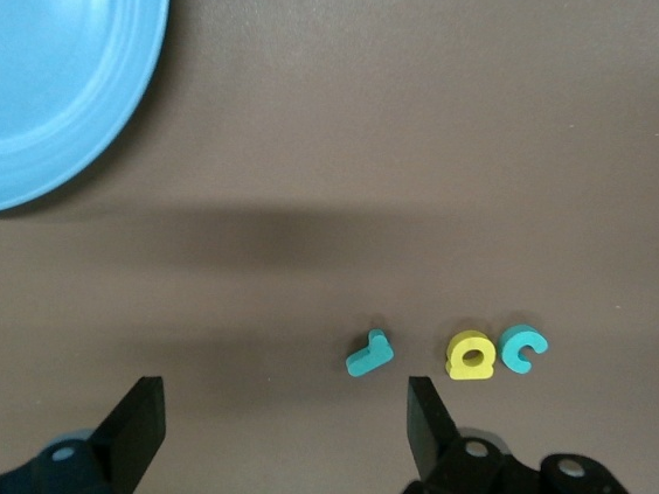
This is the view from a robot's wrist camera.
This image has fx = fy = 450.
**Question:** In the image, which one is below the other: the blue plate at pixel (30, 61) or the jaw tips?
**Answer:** the jaw tips

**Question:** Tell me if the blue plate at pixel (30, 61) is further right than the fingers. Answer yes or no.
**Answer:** no

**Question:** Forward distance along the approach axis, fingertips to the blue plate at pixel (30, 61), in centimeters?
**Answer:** 3.4 cm

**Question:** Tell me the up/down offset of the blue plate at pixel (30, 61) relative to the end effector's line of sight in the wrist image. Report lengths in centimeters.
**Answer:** up: 12.6 cm

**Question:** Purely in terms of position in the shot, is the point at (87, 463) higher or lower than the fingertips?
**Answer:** lower

